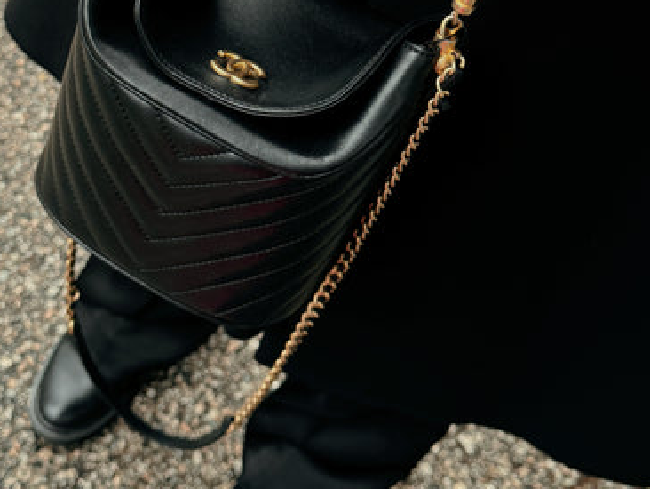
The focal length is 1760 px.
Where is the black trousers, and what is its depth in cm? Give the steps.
Location: (283, 429)
Endpoints: (80, 297), (389, 486)
Size in the image = √((389 - 80)² + (486 - 297)²) = 362 px
Physical size ≈ 24.8 cm
Depth = focal length × physical size / size in the image = 1760 × 24.8 / 362 = 120.6 cm
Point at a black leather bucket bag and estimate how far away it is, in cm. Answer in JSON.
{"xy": [233, 111], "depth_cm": 85.4}
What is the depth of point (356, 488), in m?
1.199
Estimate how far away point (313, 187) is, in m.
0.852
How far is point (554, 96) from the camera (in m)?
0.915
